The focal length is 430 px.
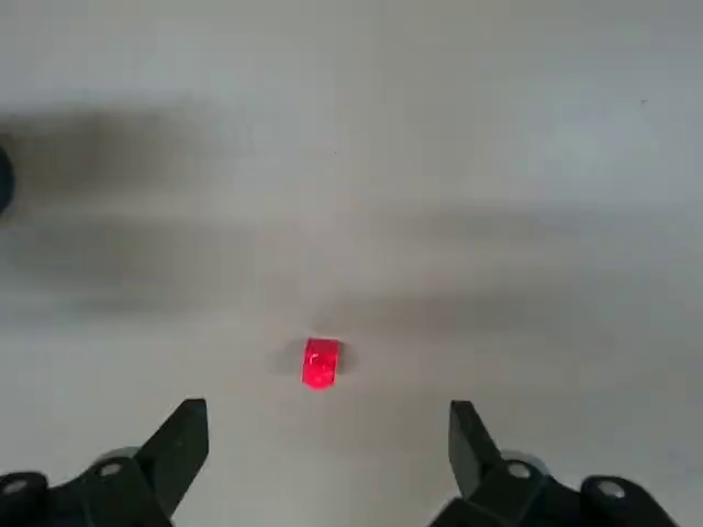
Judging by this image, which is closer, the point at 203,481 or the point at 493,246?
the point at 493,246

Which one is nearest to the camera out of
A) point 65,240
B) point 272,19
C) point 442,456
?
point 272,19

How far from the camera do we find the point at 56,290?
1.347ft

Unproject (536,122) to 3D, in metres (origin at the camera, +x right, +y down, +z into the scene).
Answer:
(0.163, -0.131, 0.377)

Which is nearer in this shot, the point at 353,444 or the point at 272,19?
the point at 272,19

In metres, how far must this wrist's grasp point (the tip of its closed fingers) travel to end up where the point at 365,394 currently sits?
0.286

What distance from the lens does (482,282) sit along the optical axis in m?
0.407

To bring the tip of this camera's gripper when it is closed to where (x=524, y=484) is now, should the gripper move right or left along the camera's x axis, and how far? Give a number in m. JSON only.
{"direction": "right", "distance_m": 0.045}

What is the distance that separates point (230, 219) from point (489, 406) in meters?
0.317

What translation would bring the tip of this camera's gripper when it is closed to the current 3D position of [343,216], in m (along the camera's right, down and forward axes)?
(-0.001, -0.099, 0.239)

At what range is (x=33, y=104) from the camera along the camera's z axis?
0.376 meters

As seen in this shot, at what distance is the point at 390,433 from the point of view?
1.442ft

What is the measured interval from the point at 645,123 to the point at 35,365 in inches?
24.63

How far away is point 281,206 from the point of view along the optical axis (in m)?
0.393

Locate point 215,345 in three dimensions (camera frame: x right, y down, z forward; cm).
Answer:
(-13.6, 7.5, 42.0)

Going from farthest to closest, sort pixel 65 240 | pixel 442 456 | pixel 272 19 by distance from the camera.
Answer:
1. pixel 442 456
2. pixel 65 240
3. pixel 272 19

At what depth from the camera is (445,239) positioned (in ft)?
1.308

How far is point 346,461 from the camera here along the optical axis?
44.6cm

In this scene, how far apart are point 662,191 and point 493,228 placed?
0.158m

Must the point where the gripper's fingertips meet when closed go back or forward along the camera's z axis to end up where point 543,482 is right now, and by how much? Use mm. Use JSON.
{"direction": "back", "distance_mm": 63}

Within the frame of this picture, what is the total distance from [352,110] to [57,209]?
11.35 inches

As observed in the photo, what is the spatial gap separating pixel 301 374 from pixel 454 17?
13.99 inches

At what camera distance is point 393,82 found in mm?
371

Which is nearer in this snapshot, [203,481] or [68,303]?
[68,303]

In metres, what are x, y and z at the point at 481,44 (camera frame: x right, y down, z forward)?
(0.110, -0.194, 0.364)

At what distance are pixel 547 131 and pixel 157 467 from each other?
0.392 m

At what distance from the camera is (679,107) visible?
37.3 centimetres
